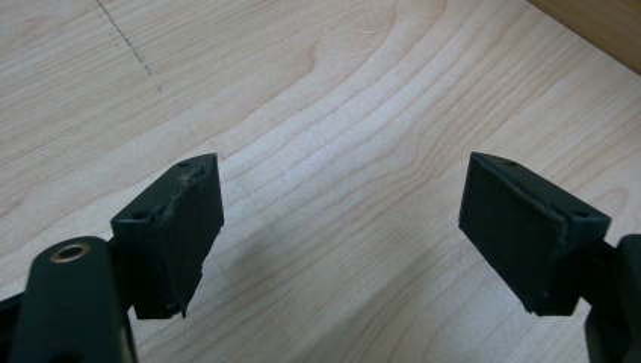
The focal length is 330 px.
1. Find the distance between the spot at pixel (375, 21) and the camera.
16.3 centimetres
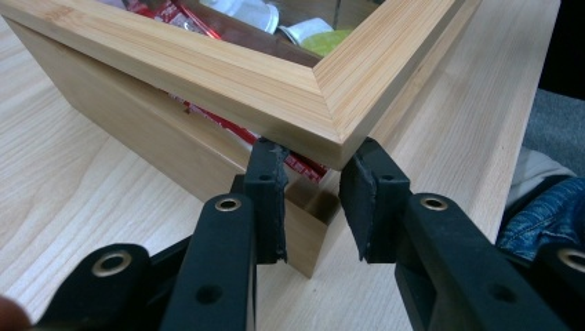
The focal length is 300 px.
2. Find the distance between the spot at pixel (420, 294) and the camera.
6.9 centimetres
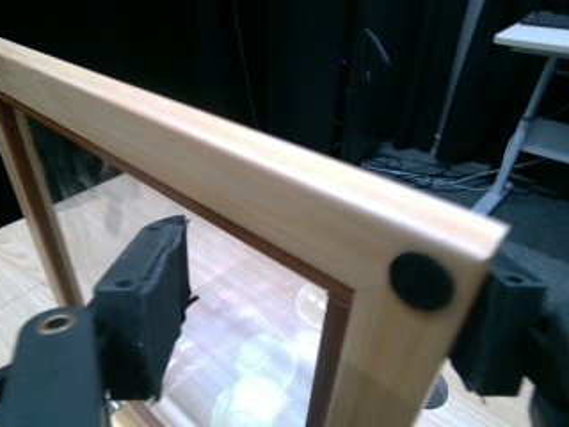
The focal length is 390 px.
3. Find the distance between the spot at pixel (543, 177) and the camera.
188.0 centimetres
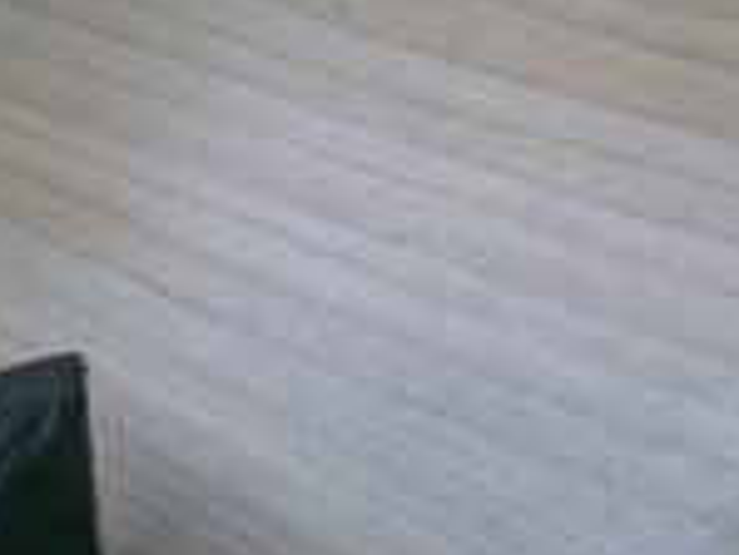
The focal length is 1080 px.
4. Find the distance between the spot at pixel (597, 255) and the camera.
12.1 centimetres
